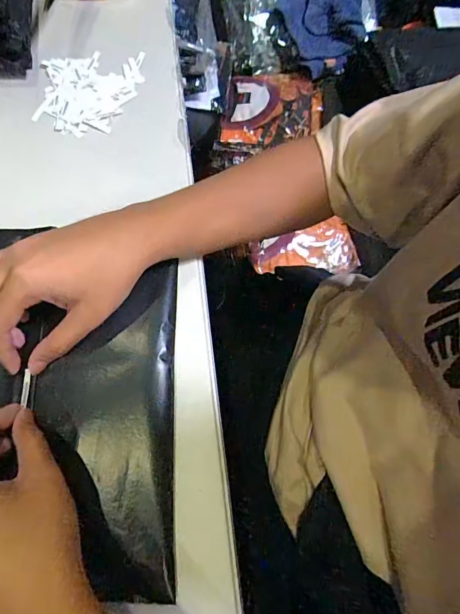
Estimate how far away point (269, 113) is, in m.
0.841
